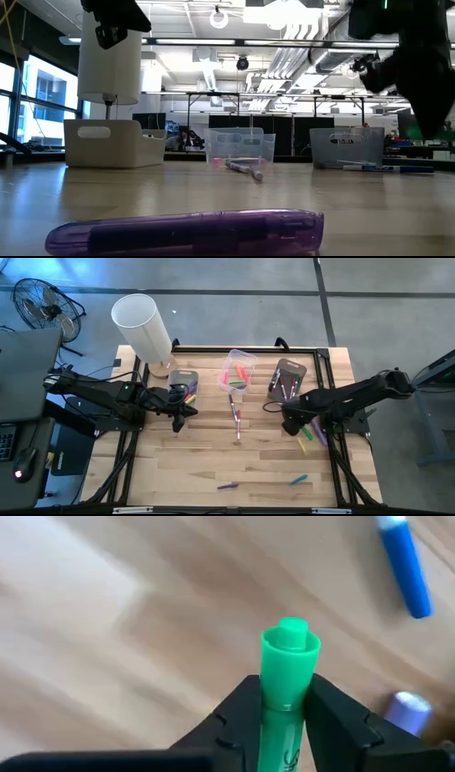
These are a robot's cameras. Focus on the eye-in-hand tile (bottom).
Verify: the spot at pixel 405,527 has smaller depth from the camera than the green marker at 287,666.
Nope.
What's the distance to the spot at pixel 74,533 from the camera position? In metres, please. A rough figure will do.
The camera is 0.14 metres from the spot at pixel 74,533.
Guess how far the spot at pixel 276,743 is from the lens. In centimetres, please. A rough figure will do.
Roughly 9 centimetres from the viewpoint.
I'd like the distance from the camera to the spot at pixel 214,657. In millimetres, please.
Roughly 164 millimetres from the viewpoint.
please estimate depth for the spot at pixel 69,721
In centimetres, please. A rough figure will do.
About 19 centimetres from the camera.
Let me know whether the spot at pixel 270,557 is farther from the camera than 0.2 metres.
Nope.
